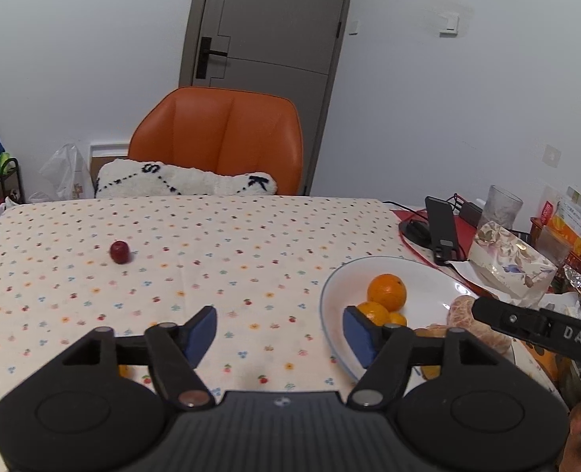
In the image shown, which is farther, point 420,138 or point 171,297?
point 420,138

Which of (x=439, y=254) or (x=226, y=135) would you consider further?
(x=226, y=135)

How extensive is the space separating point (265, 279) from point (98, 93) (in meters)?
1.52

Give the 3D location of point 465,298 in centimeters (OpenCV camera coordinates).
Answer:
(19.3, 6.7, 27.9)

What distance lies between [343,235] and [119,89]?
1458 mm

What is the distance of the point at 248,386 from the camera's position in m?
0.20

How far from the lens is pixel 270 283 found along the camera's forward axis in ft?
1.00

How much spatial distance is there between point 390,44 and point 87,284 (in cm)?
144.4

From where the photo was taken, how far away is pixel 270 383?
0.661ft

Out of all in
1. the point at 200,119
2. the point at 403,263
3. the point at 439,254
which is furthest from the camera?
the point at 200,119

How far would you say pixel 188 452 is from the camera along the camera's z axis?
0.04 metres

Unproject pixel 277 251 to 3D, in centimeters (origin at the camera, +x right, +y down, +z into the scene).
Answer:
(-1.5, 1.9, 35.8)

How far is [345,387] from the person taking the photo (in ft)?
0.68

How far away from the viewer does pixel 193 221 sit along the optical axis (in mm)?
388

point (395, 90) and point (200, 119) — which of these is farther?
point (395, 90)

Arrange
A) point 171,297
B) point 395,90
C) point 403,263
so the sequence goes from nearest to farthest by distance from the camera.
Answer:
1. point 171,297
2. point 403,263
3. point 395,90

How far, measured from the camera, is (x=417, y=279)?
309 millimetres

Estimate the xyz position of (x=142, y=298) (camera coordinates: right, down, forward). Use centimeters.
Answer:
(-13.9, 5.8, 24.8)

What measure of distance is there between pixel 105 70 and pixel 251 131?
1108mm

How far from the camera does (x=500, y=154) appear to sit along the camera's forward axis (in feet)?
2.35

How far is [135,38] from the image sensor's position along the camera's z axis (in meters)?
1.10

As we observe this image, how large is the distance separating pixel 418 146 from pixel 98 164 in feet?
5.07

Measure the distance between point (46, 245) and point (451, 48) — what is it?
4.144ft
